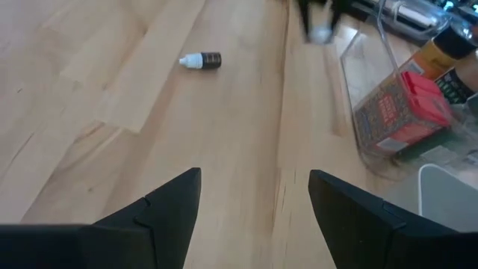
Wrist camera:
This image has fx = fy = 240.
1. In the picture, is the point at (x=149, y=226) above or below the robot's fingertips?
In the picture, the point at (x=149, y=226) is below the robot's fingertips.
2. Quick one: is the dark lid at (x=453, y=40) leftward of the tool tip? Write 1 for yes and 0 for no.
0
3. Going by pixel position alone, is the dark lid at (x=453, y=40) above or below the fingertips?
The dark lid at (x=453, y=40) appears above the fingertips in the image.
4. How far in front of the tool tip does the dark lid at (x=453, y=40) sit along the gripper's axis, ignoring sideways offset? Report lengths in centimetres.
22.6 centimetres in the pointing direction.
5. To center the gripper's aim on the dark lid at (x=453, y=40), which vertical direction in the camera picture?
Up, in the camera frame.
